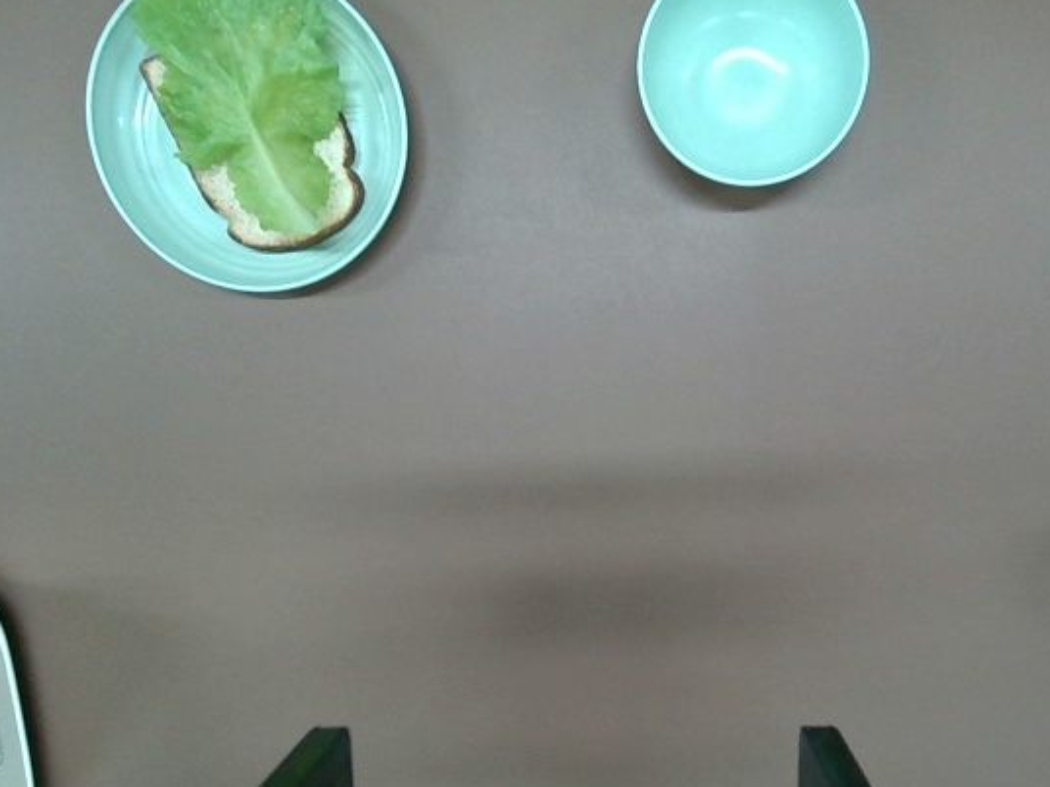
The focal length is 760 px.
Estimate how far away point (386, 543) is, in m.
0.547
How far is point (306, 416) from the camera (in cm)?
53.0
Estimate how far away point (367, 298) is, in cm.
51.6
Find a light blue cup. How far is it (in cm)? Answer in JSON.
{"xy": [751, 65], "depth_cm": 48.0}
